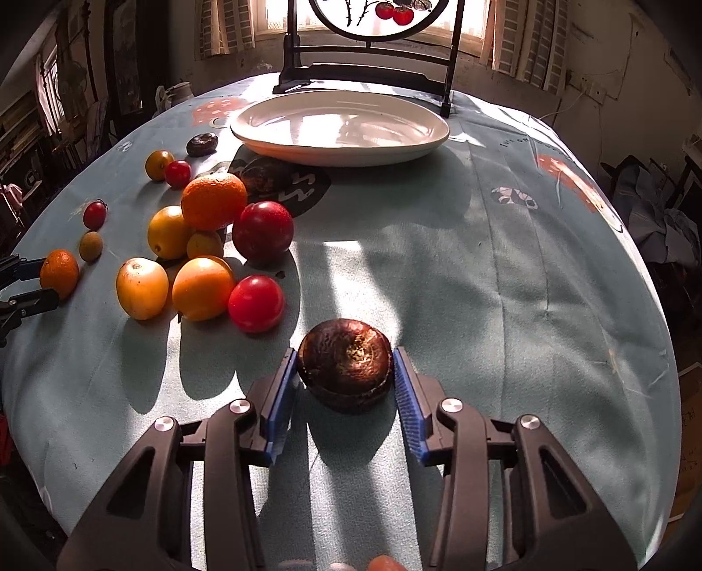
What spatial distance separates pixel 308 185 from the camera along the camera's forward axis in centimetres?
22.3

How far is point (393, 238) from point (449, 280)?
1.89 inches

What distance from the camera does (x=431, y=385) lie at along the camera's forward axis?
9.1 centimetres

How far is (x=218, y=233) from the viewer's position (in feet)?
0.54

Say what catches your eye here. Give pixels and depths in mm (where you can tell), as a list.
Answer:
- white plate [340, 125]: 303 mm
- round painted screen [380, 16]
- dark brown wrinkled fruit [345, 365]: 107 mm

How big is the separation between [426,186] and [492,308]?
0.436ft

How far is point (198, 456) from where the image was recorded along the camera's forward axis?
6.1cm

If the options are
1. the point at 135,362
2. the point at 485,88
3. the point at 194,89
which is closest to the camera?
the point at 135,362

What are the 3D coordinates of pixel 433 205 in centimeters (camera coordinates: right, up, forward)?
(7.1, 6.7, 21.0)

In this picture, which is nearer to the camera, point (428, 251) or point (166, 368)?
point (166, 368)

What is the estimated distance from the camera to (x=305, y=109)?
0.34m

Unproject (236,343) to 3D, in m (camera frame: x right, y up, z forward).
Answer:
(-0.059, -0.030, 0.134)

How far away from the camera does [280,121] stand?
12.17 inches

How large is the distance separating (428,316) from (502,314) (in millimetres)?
50

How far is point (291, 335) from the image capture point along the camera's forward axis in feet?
0.46

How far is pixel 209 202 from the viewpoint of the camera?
14.2cm

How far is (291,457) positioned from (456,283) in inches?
5.31

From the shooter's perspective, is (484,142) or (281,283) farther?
(484,142)
